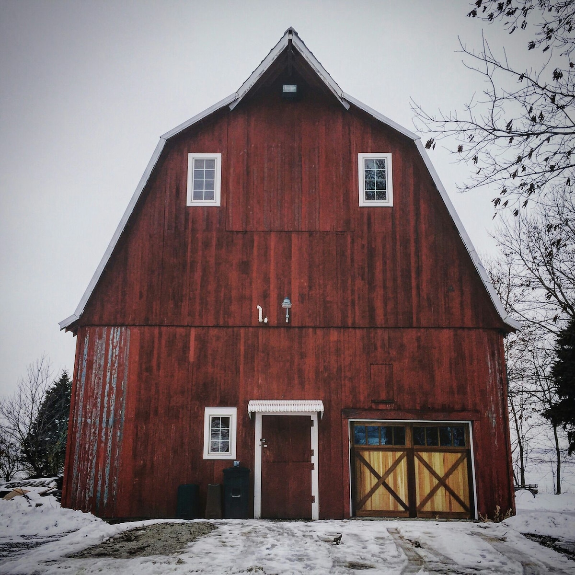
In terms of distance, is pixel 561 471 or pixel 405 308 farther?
pixel 561 471

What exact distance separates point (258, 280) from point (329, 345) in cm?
191

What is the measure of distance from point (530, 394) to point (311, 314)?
11.9m

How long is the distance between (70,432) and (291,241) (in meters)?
5.64

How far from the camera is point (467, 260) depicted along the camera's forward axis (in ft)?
35.7

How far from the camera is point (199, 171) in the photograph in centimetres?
1134

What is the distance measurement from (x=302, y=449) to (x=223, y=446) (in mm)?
1481

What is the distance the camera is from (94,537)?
802 centimetres

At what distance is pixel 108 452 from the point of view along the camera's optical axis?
404 inches

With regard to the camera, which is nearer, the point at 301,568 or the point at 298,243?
the point at 301,568

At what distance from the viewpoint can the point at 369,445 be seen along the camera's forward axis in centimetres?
1041

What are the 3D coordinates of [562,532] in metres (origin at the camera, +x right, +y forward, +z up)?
(4.31, 8.52, -3.83)

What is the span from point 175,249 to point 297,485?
515 cm

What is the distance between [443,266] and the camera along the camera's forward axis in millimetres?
10891

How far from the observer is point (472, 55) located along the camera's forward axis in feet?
16.8

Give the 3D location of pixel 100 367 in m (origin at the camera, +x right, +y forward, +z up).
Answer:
(-3.64, 10.62, -1.57)

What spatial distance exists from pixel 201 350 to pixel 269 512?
3.27m

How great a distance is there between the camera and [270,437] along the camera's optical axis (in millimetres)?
10305

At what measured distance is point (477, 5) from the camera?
4754 mm

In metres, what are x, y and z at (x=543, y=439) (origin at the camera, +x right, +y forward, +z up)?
(11.11, 23.62, -6.58)

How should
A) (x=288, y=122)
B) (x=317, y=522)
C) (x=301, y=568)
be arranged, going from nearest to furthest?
(x=301, y=568)
(x=317, y=522)
(x=288, y=122)

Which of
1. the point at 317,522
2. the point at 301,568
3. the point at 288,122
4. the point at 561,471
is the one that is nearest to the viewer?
the point at 301,568

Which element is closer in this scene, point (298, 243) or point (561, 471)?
point (298, 243)
